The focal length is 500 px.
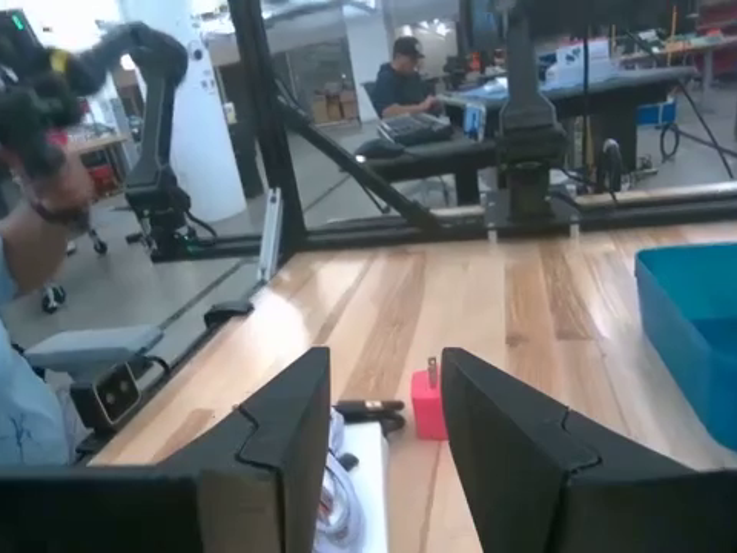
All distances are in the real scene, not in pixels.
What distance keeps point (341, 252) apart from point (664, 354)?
0.484m

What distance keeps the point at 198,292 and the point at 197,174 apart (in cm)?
170.1

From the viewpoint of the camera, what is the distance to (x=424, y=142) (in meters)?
1.230

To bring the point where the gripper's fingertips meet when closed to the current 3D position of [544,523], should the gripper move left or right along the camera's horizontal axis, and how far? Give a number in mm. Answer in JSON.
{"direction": "right", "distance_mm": 18}

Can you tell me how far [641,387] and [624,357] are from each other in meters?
0.042

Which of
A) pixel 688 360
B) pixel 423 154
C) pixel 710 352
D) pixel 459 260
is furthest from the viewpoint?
pixel 423 154

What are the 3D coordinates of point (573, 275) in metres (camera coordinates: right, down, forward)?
(0.232, -0.001, 0.579)

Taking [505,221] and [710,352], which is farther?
[505,221]

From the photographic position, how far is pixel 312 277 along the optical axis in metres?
0.702

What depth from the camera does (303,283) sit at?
0.682m

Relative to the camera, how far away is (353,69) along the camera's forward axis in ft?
14.485

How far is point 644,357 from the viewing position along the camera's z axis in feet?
1.362

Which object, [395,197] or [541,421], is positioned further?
[395,197]

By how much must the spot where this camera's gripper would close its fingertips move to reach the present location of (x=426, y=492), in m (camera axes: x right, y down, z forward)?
(0.032, 0.117, 0.207)

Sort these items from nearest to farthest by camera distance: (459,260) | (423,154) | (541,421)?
1. (541,421)
2. (459,260)
3. (423,154)

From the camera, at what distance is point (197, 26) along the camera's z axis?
401.5 cm

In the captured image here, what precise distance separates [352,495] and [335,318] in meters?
0.310

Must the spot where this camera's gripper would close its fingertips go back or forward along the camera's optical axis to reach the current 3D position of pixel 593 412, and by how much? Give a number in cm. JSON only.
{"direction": "forward", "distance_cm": 25.4}

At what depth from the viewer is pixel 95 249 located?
4379mm

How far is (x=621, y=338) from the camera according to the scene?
44.6 cm

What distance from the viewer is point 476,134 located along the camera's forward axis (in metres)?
1.174

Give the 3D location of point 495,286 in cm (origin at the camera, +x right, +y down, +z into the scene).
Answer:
(14.5, 1.2, 58.5)

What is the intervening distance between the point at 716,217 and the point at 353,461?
614 mm

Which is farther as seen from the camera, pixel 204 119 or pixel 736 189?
pixel 204 119

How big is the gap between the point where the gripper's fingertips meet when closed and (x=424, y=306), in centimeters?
45.6

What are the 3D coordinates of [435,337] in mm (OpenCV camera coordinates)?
(65, 60, 496)

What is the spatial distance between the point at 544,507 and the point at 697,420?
13.62 inches
